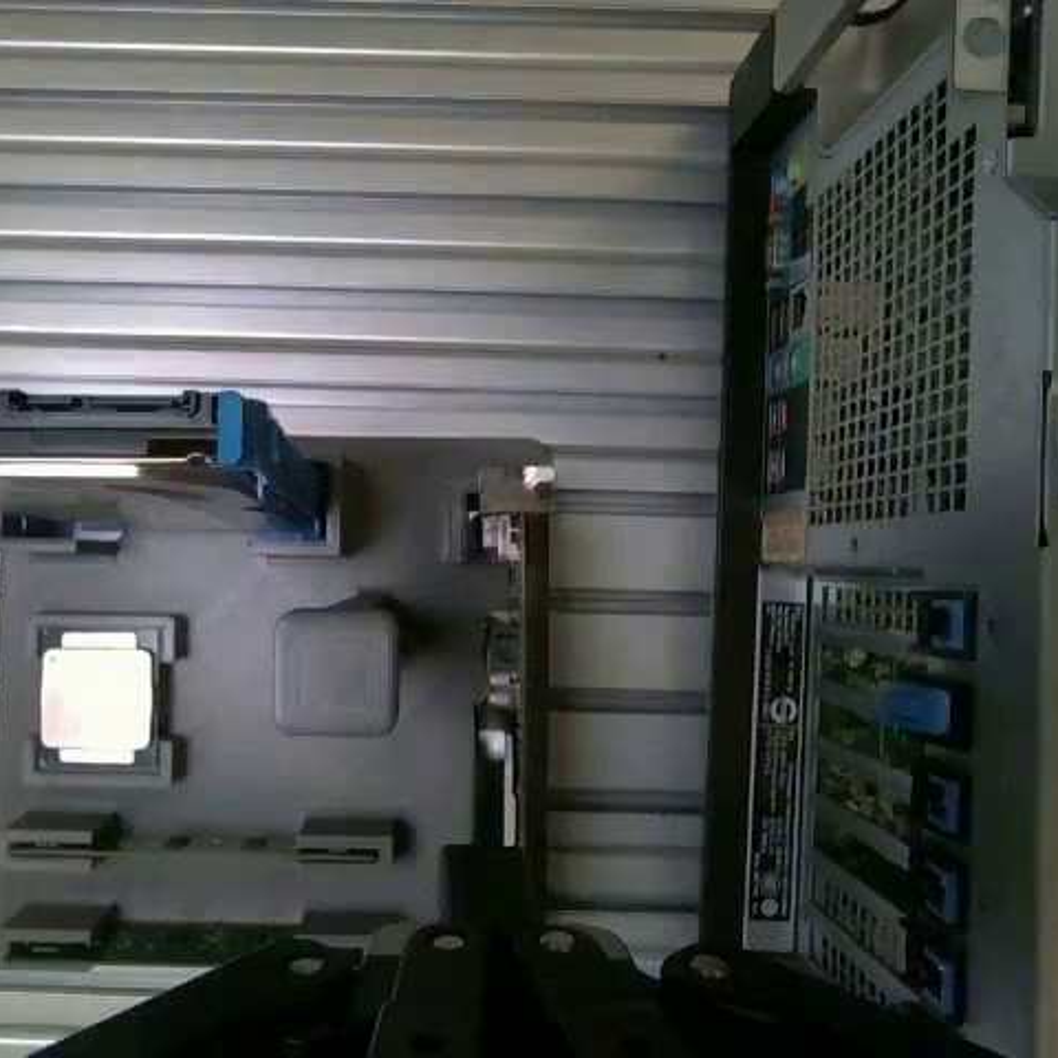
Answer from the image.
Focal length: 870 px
Query: Would the square silver processor chip go between two walls 2 centimetres apart? Yes or no?
Result: no
Query: Camera distance of the square silver processor chip? Roughly is fine. Tell me briefly.
Result: Somewhere near 32 centimetres.
